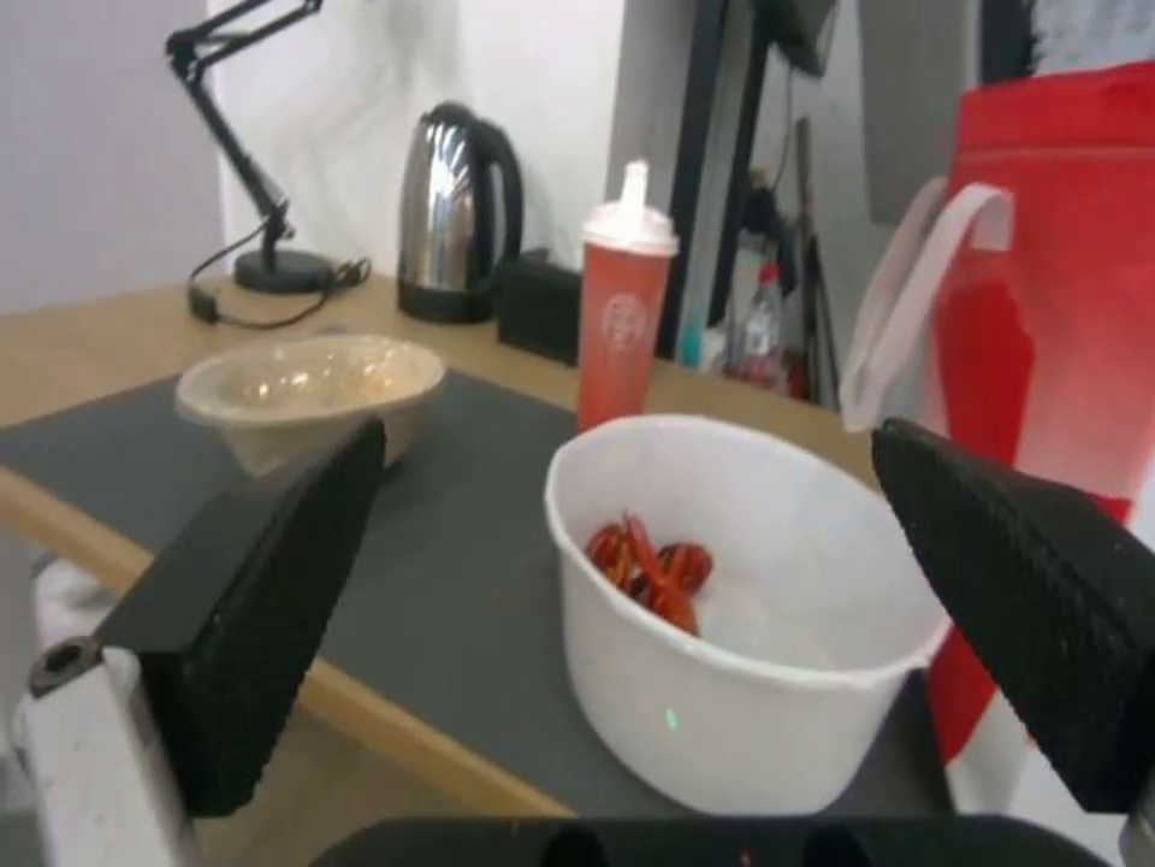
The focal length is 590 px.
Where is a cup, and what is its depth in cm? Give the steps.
Location: (632, 242)
Endpoints: (581, 294), (663, 298)
Size in the image = sqrt((663 - 581)^2 + (298 - 294)^2) = 82 px
Physical size ≈ 7.2 cm
Depth = focal length * physical size / size in the image = 590 * 7.2 / 82 = 51.8 cm
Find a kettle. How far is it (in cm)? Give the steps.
Location: (446, 263)
Endpoints: (400, 209), (522, 217)
Size in the image = sqrt((522 - 400)^2 + (217 - 209)^2) = 122 px
Physical size ≈ 19.1 cm
Depth = focal length * physical size / size in the image = 590 * 19.1 / 122 = 92.4 cm
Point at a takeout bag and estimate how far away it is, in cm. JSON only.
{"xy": [1017, 266], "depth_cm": 28.6}
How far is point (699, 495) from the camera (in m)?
0.458
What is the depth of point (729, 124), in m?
1.272
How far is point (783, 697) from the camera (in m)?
0.251
